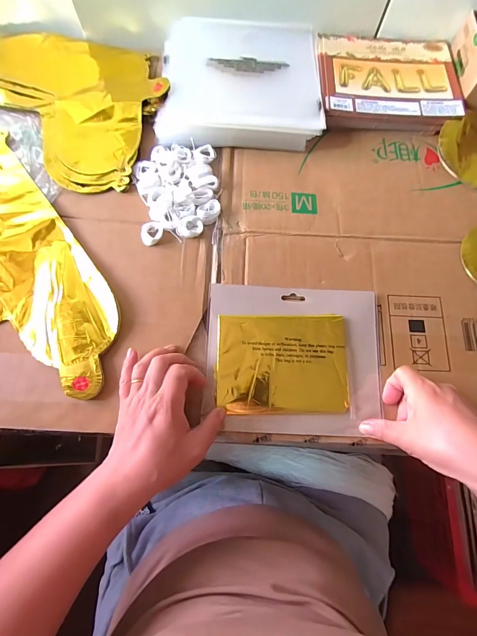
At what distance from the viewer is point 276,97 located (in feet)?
1.484

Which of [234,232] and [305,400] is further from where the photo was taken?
[234,232]

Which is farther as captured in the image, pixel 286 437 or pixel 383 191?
pixel 383 191

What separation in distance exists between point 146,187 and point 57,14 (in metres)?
0.368

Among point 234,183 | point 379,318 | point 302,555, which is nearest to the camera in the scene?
point 302,555

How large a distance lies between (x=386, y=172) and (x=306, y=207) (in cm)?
13.5

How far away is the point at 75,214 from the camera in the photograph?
0.411 metres

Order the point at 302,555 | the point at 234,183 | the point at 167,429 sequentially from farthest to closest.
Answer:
the point at 234,183
the point at 302,555
the point at 167,429

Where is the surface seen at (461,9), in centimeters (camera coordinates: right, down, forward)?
(34.7, -48.0, 50.2)

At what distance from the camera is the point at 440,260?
0.405 meters

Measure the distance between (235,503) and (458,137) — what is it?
0.585 metres

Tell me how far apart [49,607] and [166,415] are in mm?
155

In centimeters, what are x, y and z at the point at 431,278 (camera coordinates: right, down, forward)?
(23.9, -4.9, 39.9)

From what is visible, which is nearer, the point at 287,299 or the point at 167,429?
the point at 167,429

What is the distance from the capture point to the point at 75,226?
0.403 metres

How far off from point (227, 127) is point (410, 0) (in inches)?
15.41

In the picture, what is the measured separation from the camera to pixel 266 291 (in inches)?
15.17

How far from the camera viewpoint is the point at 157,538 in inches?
15.40

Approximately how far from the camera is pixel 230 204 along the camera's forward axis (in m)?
0.424

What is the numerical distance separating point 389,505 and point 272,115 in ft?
2.032

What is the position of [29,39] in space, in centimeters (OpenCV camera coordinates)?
(-33.3, -44.3, 51.2)

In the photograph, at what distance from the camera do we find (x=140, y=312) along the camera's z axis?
37.1cm

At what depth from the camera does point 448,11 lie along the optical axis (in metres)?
0.509
